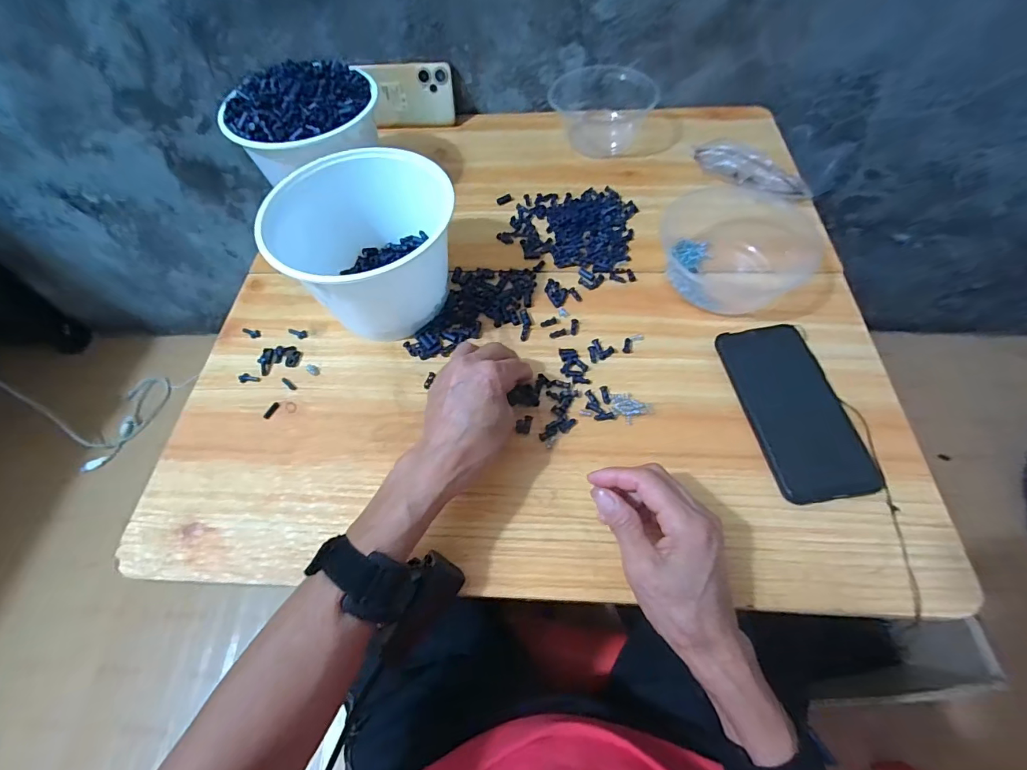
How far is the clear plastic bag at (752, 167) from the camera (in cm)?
53.8
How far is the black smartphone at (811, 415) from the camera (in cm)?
39.3
